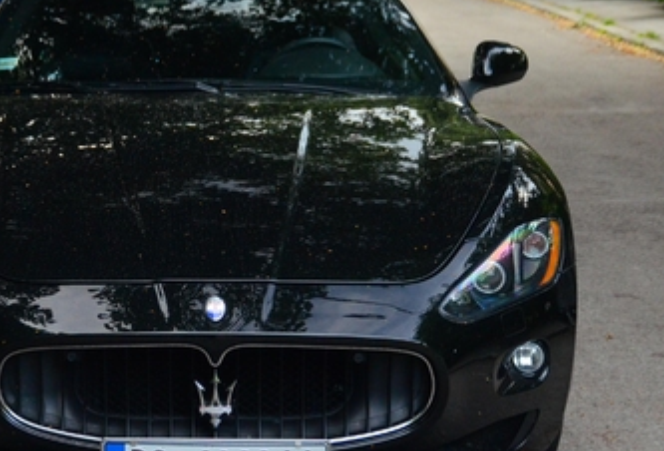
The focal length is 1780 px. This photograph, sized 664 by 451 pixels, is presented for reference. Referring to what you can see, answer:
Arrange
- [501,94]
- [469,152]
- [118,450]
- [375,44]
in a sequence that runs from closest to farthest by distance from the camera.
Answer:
[118,450]
[469,152]
[375,44]
[501,94]

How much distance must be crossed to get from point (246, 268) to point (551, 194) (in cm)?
105

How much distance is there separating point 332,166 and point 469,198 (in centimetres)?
43

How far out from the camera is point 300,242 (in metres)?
4.79

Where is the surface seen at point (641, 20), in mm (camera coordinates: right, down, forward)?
(3674, -2436, 21478)

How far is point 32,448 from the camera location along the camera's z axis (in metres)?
4.64

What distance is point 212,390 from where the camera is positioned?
4.58 metres

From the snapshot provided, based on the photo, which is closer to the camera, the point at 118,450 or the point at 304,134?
the point at 118,450

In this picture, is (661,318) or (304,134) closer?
(304,134)

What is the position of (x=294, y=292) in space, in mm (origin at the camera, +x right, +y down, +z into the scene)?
(-98, 173, 4619)

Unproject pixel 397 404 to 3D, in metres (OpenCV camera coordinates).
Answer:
(0.17, 0.47, 4.72)

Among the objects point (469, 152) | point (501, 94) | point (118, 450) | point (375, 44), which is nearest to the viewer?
point (118, 450)

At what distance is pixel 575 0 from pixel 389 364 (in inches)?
826

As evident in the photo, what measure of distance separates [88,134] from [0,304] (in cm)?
97

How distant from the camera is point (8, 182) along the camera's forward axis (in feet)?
16.6

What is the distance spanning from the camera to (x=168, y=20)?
21.0 feet

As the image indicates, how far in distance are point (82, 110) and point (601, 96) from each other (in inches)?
387

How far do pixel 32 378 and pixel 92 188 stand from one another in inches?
24.8

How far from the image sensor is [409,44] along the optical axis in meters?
6.39

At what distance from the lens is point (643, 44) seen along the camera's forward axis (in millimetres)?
19002

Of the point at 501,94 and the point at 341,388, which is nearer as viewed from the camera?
the point at 341,388

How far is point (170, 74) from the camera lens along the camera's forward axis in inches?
241

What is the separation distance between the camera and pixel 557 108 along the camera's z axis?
14247mm
